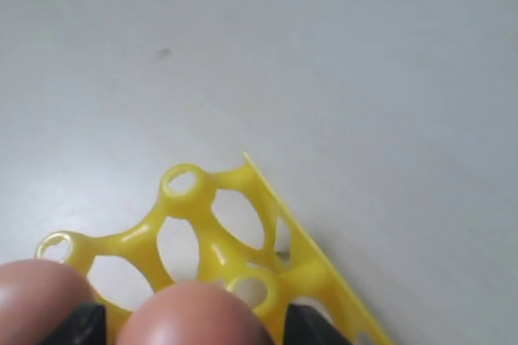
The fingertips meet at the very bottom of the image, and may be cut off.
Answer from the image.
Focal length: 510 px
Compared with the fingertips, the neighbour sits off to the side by 5.1 centimetres left.
